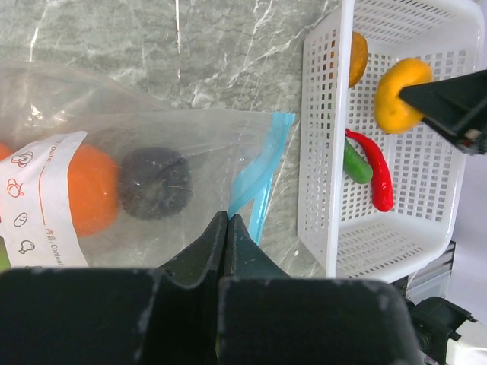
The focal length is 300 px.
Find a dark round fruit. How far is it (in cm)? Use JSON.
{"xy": [154, 182], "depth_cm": 31.7}
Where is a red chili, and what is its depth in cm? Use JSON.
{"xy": [383, 195], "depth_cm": 46.6}
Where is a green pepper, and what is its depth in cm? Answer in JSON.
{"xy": [358, 169], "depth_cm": 42.3}
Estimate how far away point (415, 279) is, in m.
0.636
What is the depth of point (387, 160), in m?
0.492
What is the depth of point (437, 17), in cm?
37.1
